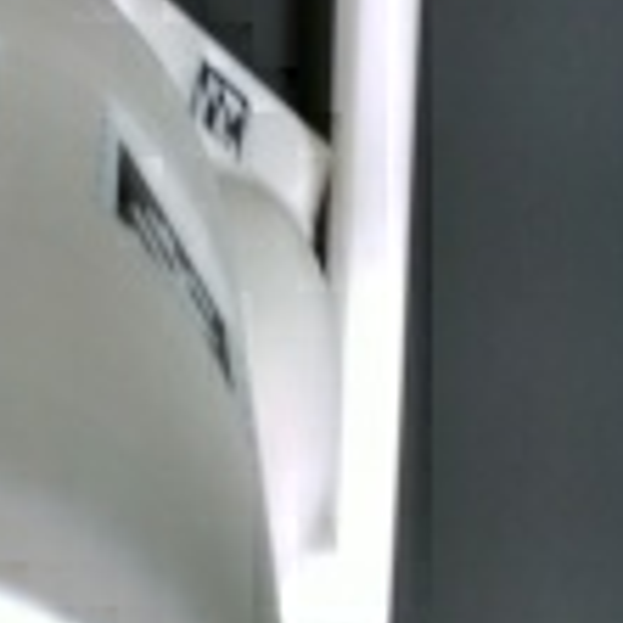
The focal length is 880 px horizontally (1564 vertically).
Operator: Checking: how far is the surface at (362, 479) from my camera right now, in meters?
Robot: 0.313 m
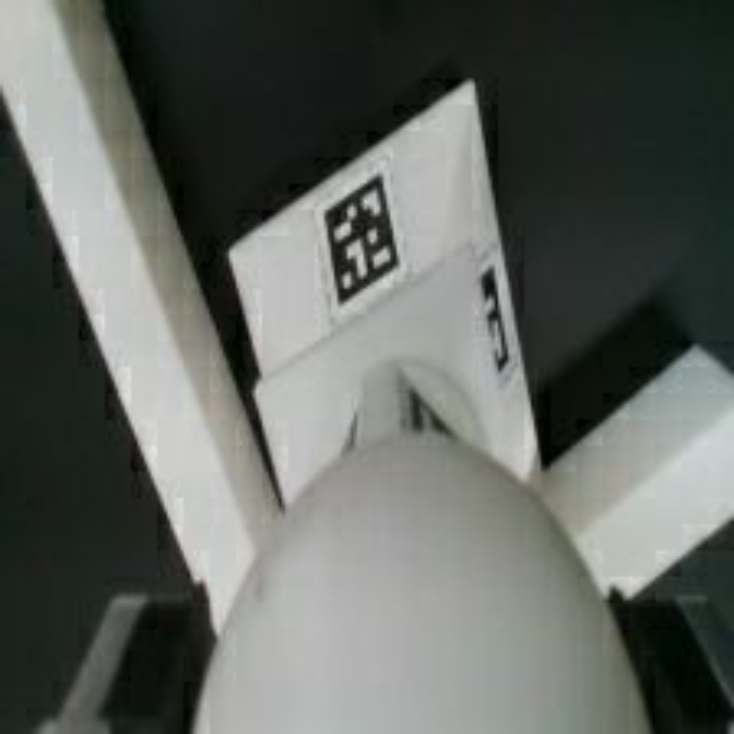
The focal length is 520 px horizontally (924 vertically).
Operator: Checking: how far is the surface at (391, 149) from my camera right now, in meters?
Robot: 0.169 m
